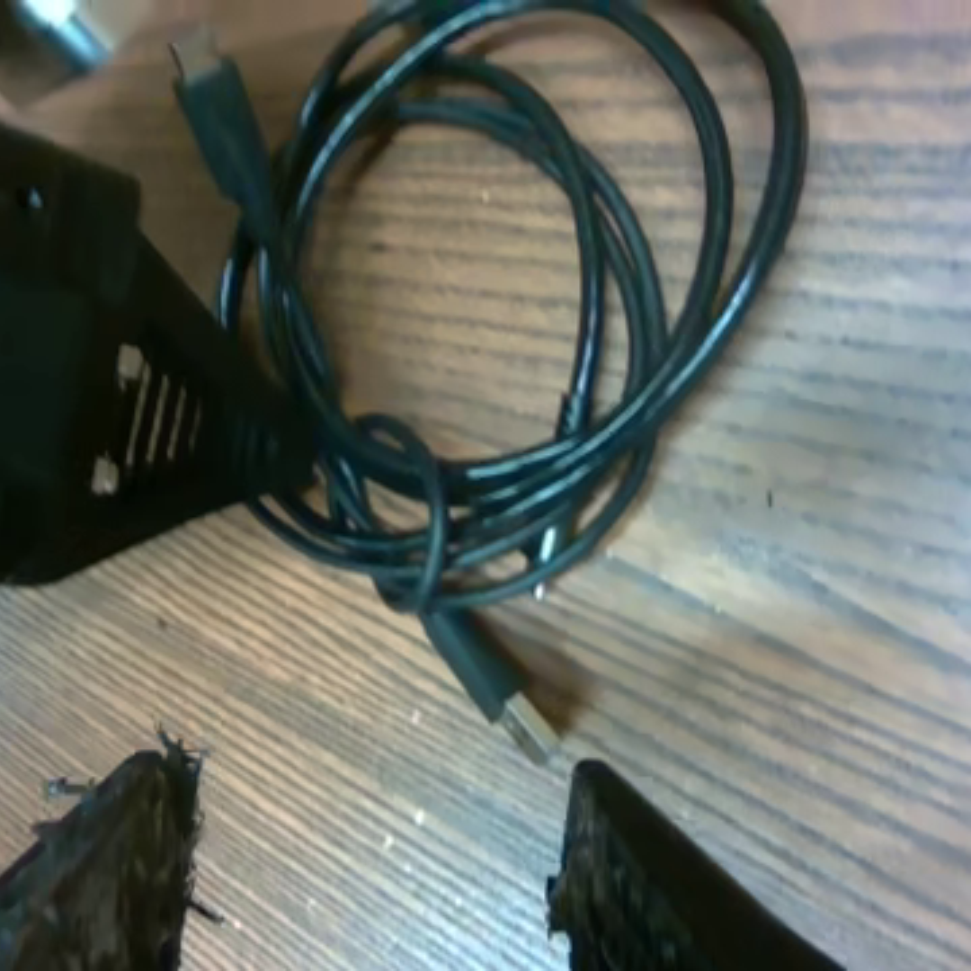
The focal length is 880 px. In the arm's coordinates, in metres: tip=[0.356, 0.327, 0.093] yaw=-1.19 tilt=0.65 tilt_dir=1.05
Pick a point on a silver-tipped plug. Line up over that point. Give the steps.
Silver-tipped plug: pixel (494, 683)
Going straight down, the gripper lands at: (592, 676)
Gap right in the image ~ -0.019 m
Gap up in the image ~ -0.002 m
Image right, in the arm's axes = (cos(yaw), sin(yaw)) = (cos(-1.19), sin(-1.19)) = (0.372, -0.928)
Image up, in the arm's axes = (-sin(yaw), cos(yaw)) = (0.928, 0.372)
Move = gap right * image right + gap up * image up = -0.019 * (0.372, -0.928) + (-0.002) * (0.928, 0.372) = (-0.009, 0.017) m
Goal = tip + move = (0.356, 0.327) + (-0.009, 0.017) = (0.347, 0.344) m
Distance to move = sqrt((-0.009)**2 + 0.017**2) = 0.019 m
Lined up already (within 0.02 m)? 0.019 < 0.02, so yes
